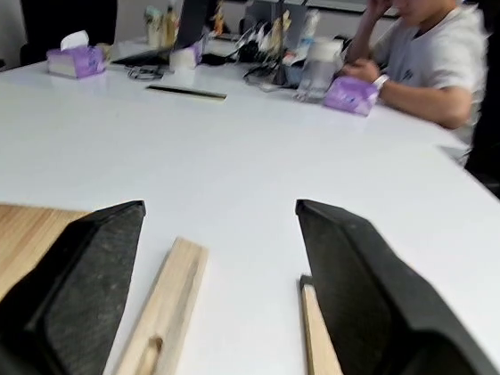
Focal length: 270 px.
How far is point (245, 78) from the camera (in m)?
0.870
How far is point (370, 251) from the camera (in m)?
0.061
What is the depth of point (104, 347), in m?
0.071
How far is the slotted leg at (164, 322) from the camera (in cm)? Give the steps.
True span ≈ 3.5 cm
Edges: (141, 311), (186, 332)
Span in pixels = √((186 - 141)² + (332 - 311)²) = 50 px
Distance from the camera = focal length · true span / span in pixels = 270 · 3.5 / 50 = 18.9 cm
